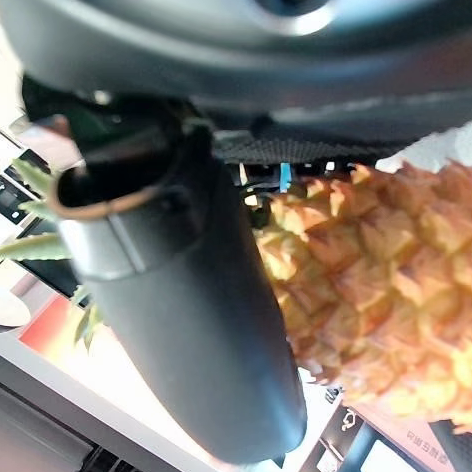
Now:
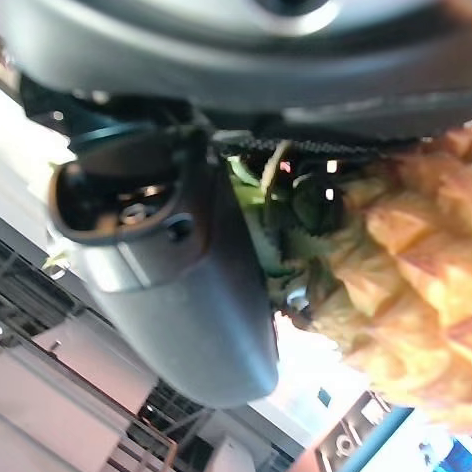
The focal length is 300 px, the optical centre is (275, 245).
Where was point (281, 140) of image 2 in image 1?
on the gripper
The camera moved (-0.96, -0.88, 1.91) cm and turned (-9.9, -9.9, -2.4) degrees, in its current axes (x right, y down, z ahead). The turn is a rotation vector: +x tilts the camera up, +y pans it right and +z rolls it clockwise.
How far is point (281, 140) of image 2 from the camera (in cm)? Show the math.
In image 1: it moves with the camera, so can't triangulate
Depth by eye ≈ 6.2 cm
